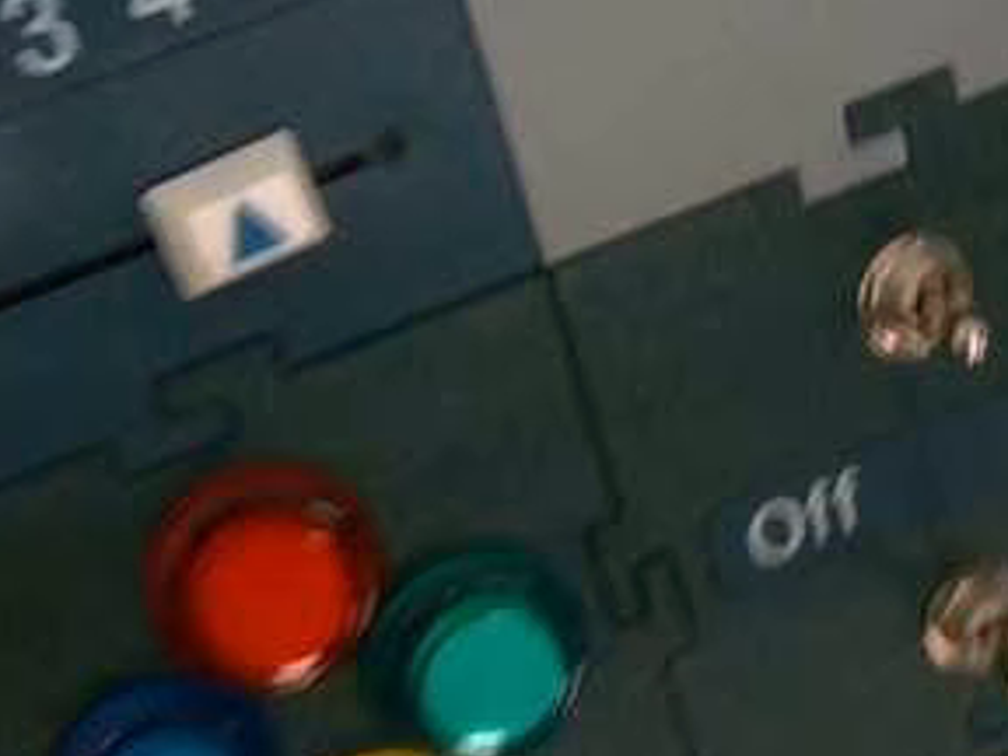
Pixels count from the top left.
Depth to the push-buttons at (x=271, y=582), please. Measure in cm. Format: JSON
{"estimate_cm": 19.7}
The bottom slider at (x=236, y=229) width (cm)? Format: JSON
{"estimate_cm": 1.4}
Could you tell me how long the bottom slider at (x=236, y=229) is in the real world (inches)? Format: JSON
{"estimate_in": 0.8}
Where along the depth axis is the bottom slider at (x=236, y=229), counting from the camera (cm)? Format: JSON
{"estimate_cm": 17.5}
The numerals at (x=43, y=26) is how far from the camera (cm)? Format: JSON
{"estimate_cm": 17.7}
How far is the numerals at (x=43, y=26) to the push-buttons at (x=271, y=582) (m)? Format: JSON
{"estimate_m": 0.073}
